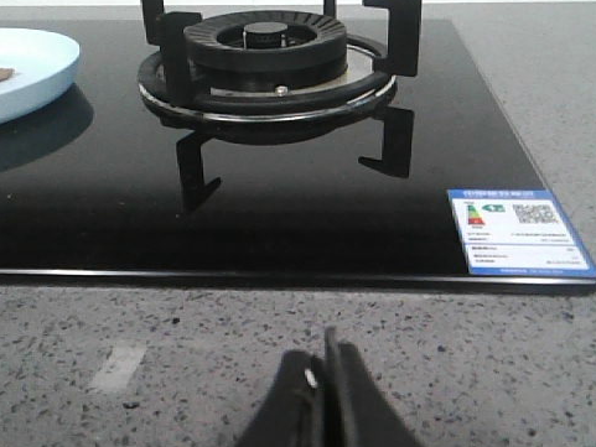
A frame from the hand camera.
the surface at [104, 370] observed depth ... 8 in
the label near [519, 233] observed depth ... 10 in
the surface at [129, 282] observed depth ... 9 in
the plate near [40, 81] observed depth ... 14 in
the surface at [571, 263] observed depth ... 9 in
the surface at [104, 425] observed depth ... 7 in
